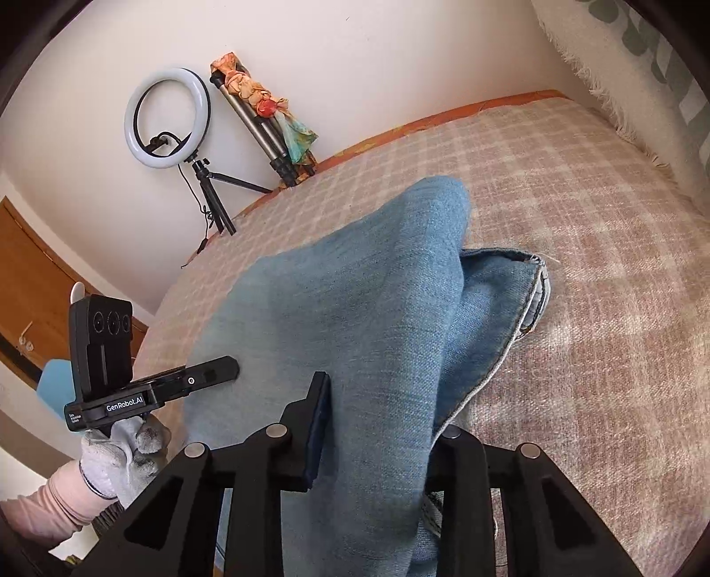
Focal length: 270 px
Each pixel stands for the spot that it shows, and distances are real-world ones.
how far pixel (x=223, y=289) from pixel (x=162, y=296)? Approximately 1309 mm.
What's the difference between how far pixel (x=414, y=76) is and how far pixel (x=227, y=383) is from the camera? Roughly 141 mm farther from the camera.
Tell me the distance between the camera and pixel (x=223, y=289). 397 mm from the camera.
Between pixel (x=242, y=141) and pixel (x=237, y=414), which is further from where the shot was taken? That's pixel (x=242, y=141).
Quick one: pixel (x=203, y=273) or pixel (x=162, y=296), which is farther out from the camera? Looks like pixel (x=162, y=296).
